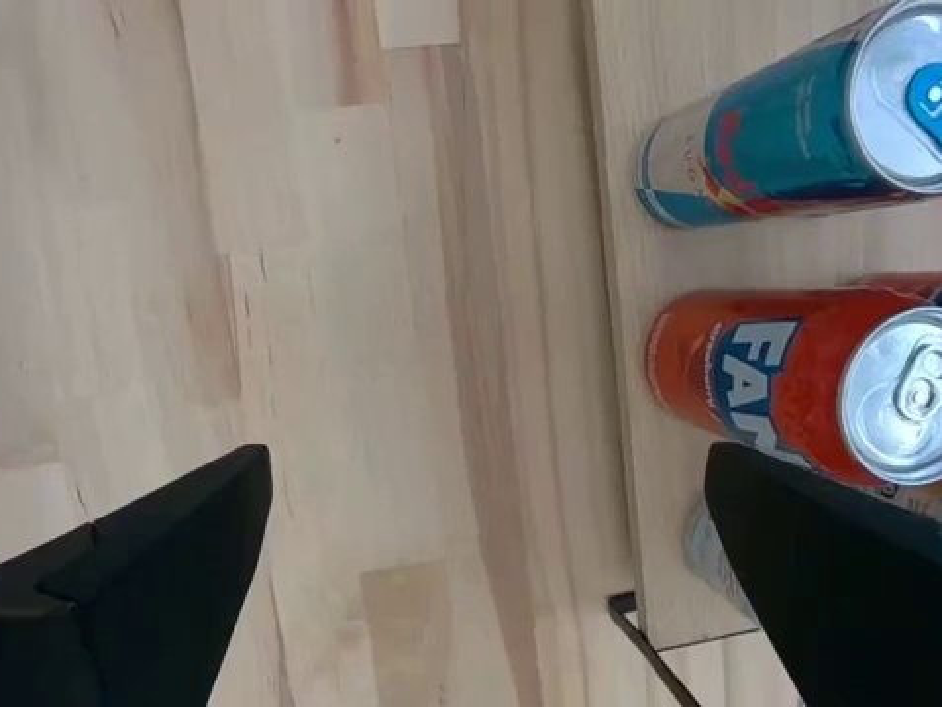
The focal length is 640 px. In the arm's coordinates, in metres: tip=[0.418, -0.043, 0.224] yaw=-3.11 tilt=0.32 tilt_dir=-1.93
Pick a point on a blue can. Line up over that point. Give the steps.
Blue can: at (870, 124)
Spot straight below the gripper: (400, 366)
Error right in the picture ~ 0.111 m
Error up in the picture ~ 0.078 m
Picture right, in the arm's axes = (cos(yaw), sin(yaw)) = (cos(-3.11), sin(-3.11)) = (-1.000, -0.032)
Picture up, in the arm's axes = (-sin(yaw), cos(yaw)) = (0.032, -1.000)
Move = error right * picture right + error up * picture up = 0.111 * (-1.000, -0.032) + 0.078 * (0.032, -1.000) = (-0.109, -0.082) m
Target = tip + move = (0.418, -0.043) + (-0.109, -0.082) = (0.309, -0.125) m
Distance to move = sqrt((-0.109)**2 + (-0.082)**2) = 0.136 m
Lined up before moving (within 0.02 m)? 0.136 >= 0.02, so no
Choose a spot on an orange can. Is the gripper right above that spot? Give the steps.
Orange can: at (840, 376)
Spot straight below the gripper: (400, 366)
Error right in the picture ~ 0.118 m
Error up in the picture ~ 0.009 m
Picture right, in the arm's axes = (cos(yaw), sin(yaw)) = (cos(-3.11), sin(-3.11)) = (-1.000, -0.032)
Picture up, in the arm's axes = (-sin(yaw), cos(yaw)) = (0.032, -1.000)
Move = error right * picture right + error up * picture up = 0.118 * (-1.000, -0.032) + 0.009 * (0.032, -1.000) = (-0.118, -0.013) m
Target = tip + move = (0.418, -0.043) + (-0.118, -0.013) = (0.300, -0.056) m
Distance to move = sqrt((-0.118)**2 + (-0.013)**2) = 0.119 m
Lined up (within 0.02 m)? 0.119 >= 0.02, so no
